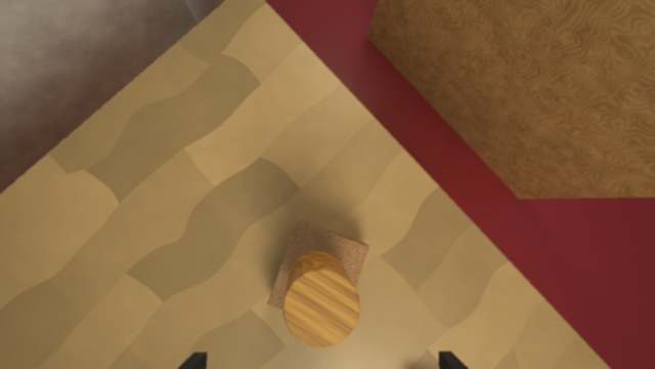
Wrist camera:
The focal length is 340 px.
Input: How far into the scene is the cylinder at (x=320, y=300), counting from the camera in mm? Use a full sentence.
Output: The cylinder at (x=320, y=300) appears at a camera distance of 250 mm.
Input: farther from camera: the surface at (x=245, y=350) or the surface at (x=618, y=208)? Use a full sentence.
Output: Given the surface at (x=245, y=350) and the surface at (x=618, y=208), the farther one from the lens is the surface at (x=618, y=208).
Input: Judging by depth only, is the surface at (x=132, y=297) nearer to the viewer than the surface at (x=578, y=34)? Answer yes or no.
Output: yes
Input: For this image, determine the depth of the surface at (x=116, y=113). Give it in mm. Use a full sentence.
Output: The distance between the lens and the surface at (x=116, y=113) is 371 mm.
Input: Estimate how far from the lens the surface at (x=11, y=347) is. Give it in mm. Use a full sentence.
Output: From the viewpoint of this photo, the surface at (x=11, y=347) is 352 mm away.
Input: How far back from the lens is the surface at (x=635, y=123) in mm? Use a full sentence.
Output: Measured from the camera, the surface at (x=635, y=123) is 553 mm away.
